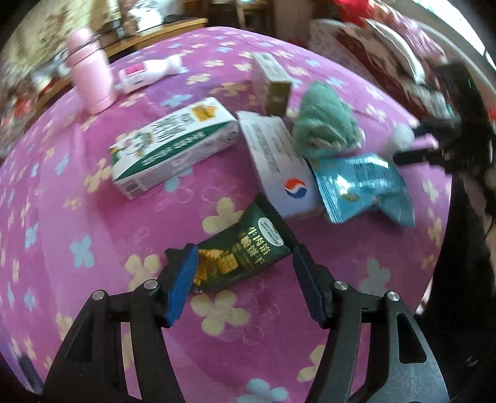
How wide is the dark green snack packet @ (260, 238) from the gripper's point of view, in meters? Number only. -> 0.038
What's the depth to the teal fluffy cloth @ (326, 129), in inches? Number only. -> 4.9
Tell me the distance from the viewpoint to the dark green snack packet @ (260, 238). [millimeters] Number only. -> 125
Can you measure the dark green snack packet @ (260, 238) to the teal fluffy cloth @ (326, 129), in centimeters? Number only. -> 9.3
